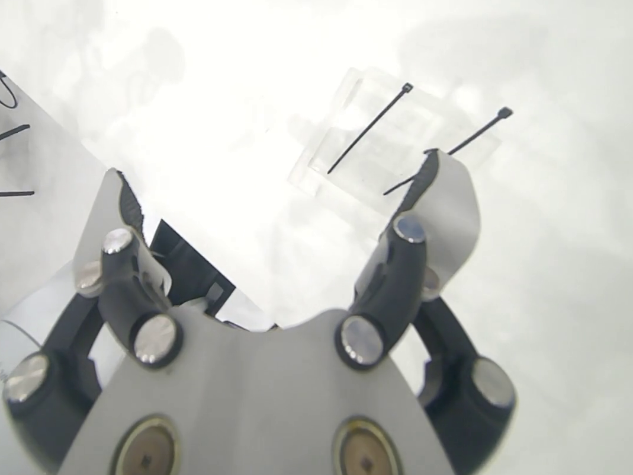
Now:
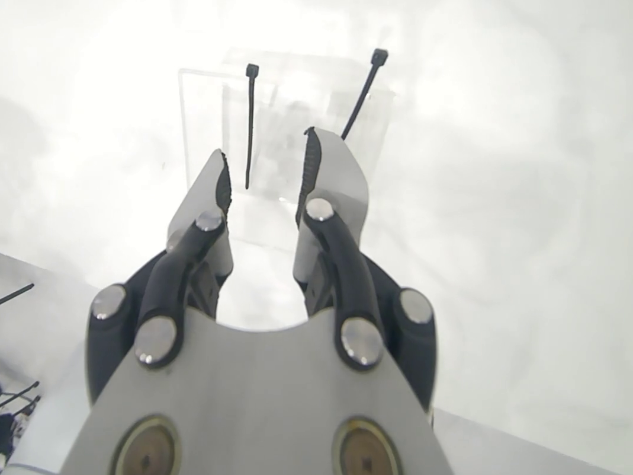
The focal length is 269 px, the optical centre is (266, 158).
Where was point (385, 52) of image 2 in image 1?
[510, 110]
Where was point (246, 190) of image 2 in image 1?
[327, 174]
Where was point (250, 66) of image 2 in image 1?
[407, 84]
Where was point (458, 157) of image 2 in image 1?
[509, 212]
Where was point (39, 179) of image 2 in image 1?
[156, 101]
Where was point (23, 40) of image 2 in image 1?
[214, 0]
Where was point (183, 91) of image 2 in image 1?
[319, 82]
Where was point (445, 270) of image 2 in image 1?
[458, 300]
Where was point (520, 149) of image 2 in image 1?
[560, 224]
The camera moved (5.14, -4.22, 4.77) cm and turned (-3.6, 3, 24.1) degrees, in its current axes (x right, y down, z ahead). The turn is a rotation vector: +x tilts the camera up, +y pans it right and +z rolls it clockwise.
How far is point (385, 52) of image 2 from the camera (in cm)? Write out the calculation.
Match in image 1: (510, 110)
Lens distortion: small
Without the rotation = (510, 110) rotated by (3.6, -3, -24.1) degrees = (448, 4)
Parallax in x = 448 - 385 = 63 px
Pixels from centre = 448 - 266 = 182 px
Depth = (focal length · move right - pixels from centre · move ahead) / parallax = (269 · 5.14 - 182 · 4.77) / 63 = (1382.66 - 868.14) / 63 = 514.52 / 63 = 8.2 cm
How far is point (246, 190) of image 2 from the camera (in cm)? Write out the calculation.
Match in image 1: (327, 174)
Lens distortion: small
Without the rotation = (327, 174) rotated by (3.6, -3, -24.1) degrees = (311, 134)
Parallax in x = 311 - 246 = 65 px
Pixels from centre = 311 - 266 = 45 px
Depth = (focal length · move right - pixels from centre · move ahead) / parallax = (269 · 5.14 - 45 · 4.77) / 65 = (1382.66 - 214.65) / 65 = 1168.01 / 65 = 18.0 cm
